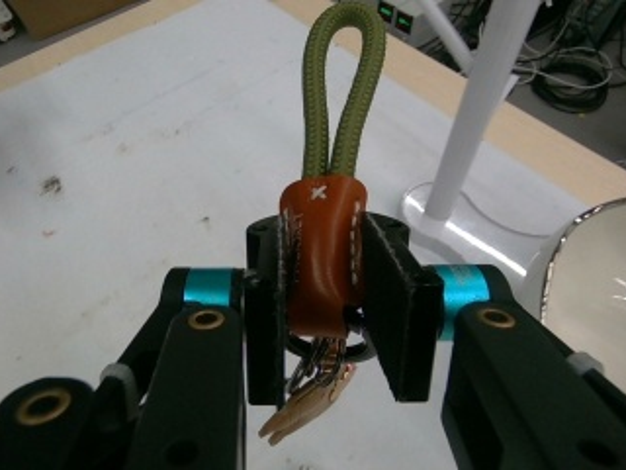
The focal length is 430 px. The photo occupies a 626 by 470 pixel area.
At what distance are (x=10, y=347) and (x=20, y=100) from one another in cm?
29.5

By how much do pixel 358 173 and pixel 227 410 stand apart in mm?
339

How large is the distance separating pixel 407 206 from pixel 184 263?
0.597 ft

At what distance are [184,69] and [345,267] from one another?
0.438 m

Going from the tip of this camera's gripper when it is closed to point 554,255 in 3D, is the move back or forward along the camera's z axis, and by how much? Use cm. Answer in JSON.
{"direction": "forward", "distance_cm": 12.0}

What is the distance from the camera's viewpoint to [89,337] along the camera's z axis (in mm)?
296

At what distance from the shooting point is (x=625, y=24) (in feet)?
4.815

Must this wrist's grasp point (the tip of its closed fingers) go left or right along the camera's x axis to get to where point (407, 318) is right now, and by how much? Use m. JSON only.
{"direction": "right", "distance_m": 0.017}

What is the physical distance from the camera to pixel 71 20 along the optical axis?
1.625 metres

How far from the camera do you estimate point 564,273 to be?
25.7 cm

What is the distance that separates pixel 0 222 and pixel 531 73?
152.1 centimetres

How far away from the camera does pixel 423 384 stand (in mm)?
82

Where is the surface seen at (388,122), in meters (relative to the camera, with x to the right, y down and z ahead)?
(0.071, -0.108, 0.413)

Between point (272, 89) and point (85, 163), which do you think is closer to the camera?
point (85, 163)

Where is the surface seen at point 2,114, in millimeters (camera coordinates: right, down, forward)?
(-335, -130, 430)

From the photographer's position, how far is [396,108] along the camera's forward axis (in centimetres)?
42.3

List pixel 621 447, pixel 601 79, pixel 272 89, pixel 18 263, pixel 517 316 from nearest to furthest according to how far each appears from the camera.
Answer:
1. pixel 621 447
2. pixel 517 316
3. pixel 18 263
4. pixel 272 89
5. pixel 601 79

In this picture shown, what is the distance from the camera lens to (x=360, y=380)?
282mm

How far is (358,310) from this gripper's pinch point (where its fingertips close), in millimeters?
18

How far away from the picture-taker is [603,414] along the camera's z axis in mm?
53

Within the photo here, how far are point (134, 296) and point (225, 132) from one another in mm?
183

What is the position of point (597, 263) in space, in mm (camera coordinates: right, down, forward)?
(168, 17, 264)

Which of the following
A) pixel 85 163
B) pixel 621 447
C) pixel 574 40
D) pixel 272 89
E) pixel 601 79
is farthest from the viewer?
pixel 574 40

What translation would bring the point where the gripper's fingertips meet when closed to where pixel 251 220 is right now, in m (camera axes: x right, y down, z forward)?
(-0.052, -0.021, 0.240)

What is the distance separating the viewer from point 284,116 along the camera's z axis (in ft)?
1.377

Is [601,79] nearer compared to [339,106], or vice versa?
[339,106]

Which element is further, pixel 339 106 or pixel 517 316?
pixel 339 106
